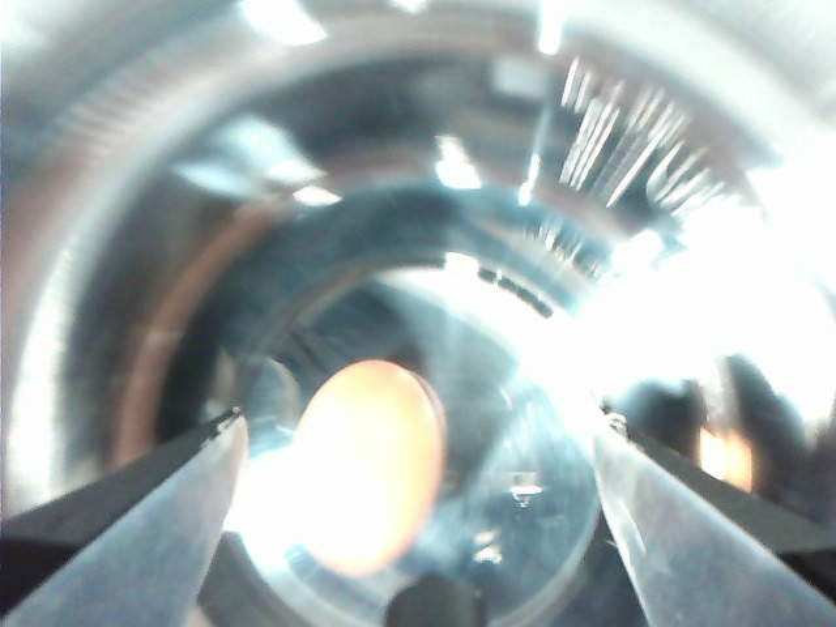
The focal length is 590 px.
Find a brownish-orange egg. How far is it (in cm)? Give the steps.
Position in the image: (370, 431)
Opposite edges: (369, 361), (369, 572)
Apparent span = 572 − 361 = 211 px
Physical span ≈ 7.5 cm
Distance from the camera = focal length × physical span / apparent span = 590 × 7.5 / 211 = 21.0 cm
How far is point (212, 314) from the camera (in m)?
0.201
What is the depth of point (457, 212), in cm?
20.8
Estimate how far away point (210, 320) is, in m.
0.201
